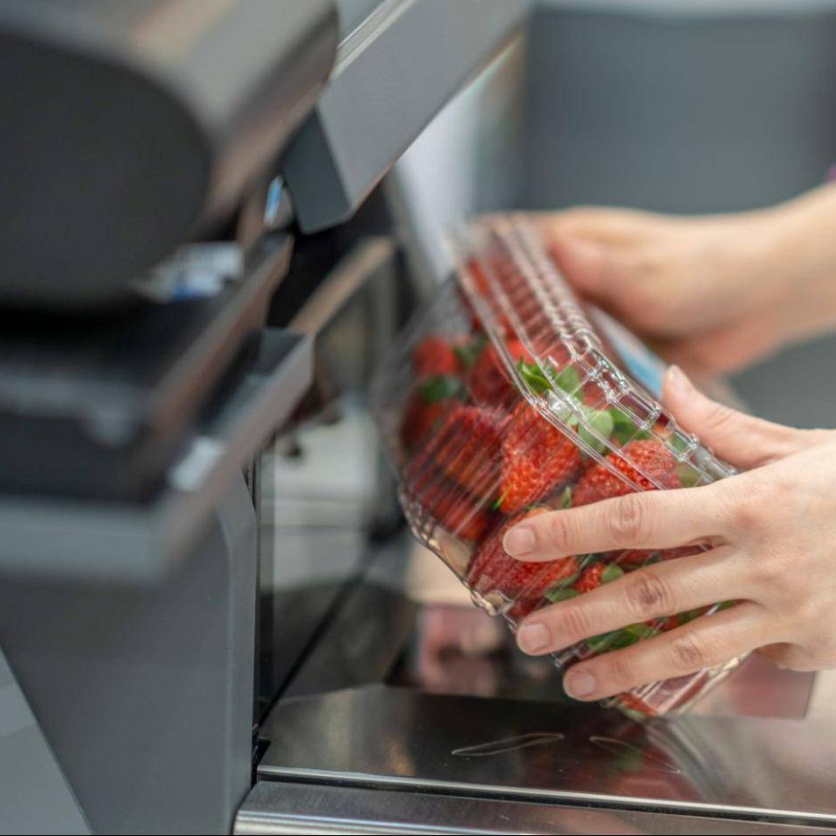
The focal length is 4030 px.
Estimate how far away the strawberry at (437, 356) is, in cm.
147.8
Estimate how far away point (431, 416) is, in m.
1.47
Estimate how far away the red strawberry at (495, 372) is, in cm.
143.6
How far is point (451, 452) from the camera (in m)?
1.43
